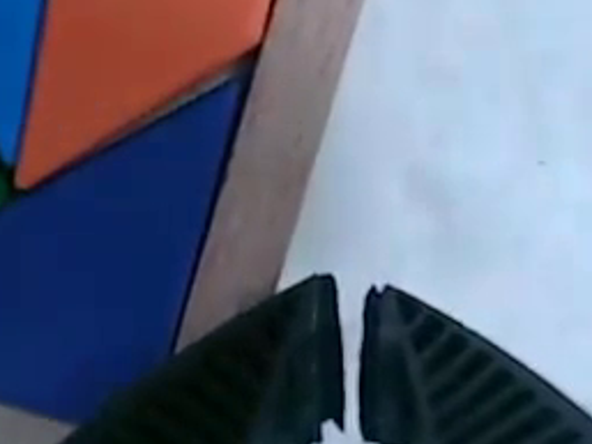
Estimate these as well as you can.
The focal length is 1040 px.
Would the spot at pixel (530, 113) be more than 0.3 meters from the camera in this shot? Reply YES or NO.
NO
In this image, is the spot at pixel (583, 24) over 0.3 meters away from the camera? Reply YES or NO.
NO
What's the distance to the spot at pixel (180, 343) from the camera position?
0.134 meters
